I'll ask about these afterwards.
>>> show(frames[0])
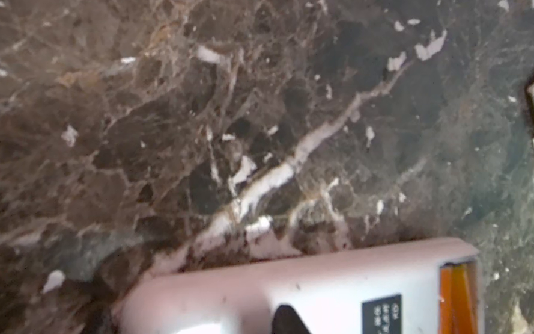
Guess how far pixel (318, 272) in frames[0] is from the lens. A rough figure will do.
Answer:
12 centimetres
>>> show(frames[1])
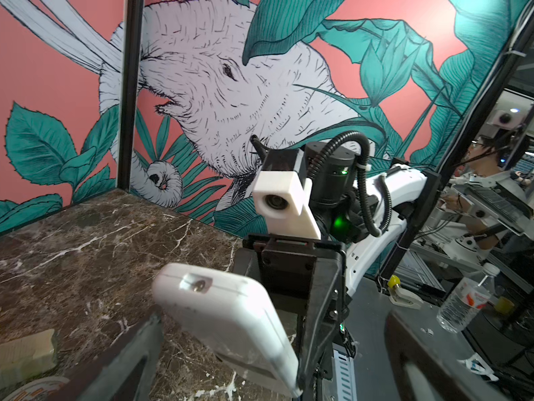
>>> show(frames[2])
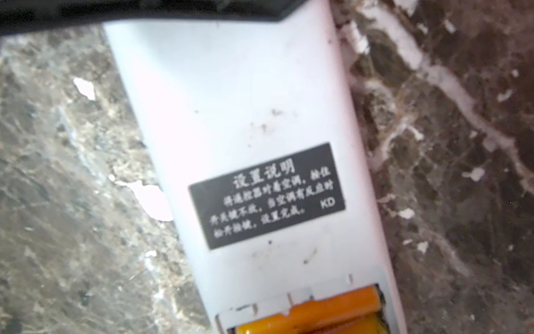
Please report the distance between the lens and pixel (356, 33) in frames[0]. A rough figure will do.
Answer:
14 centimetres
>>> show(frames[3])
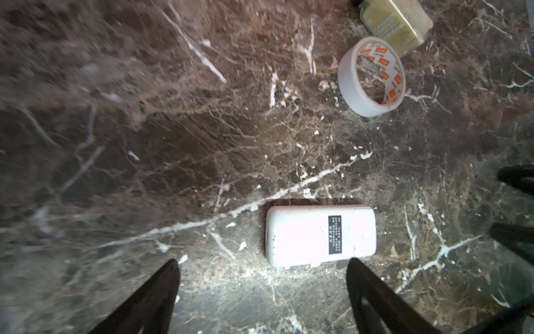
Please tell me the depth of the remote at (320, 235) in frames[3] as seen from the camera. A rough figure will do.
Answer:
19 centimetres
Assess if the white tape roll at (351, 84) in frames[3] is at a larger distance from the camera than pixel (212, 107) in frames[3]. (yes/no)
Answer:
yes
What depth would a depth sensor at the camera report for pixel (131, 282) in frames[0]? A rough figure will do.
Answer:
10 centimetres
